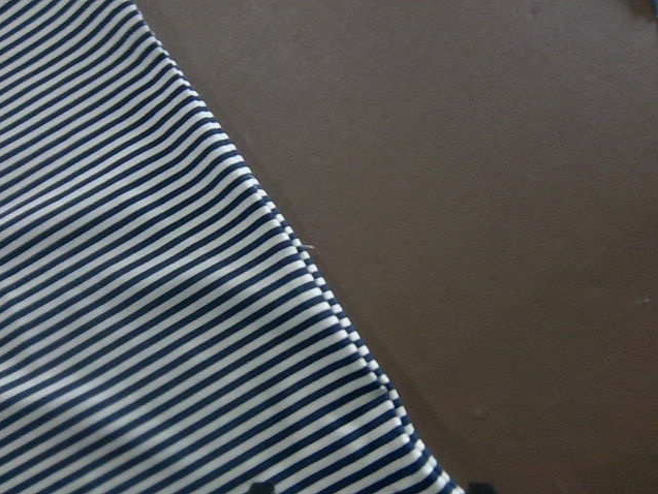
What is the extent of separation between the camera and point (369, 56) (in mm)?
209

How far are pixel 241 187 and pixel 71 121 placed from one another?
8.7 cm

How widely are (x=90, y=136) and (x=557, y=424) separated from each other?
22.3cm

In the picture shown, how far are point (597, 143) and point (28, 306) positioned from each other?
0.241m

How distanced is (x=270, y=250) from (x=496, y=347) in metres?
0.095

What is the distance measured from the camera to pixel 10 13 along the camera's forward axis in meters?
0.227

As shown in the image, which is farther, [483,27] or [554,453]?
[483,27]

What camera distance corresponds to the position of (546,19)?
0.670 ft

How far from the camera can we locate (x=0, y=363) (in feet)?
0.631

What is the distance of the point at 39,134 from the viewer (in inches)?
8.37

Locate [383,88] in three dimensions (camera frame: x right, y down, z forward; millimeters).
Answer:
(24, -68, 205)

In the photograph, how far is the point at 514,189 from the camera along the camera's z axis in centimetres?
19.1

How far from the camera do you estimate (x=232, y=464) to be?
17.9 centimetres

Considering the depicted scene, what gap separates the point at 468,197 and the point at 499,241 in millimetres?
21

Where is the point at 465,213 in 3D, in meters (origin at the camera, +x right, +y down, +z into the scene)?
(0.055, -0.013, 0.191)

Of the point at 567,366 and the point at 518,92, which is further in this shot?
the point at 518,92

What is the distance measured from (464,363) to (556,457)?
45 millimetres

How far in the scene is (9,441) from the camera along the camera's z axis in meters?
0.186

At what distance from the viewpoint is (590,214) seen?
0.611 feet

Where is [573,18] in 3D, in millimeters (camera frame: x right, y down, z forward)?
(105, -98, 203)

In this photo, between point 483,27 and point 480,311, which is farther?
point 483,27
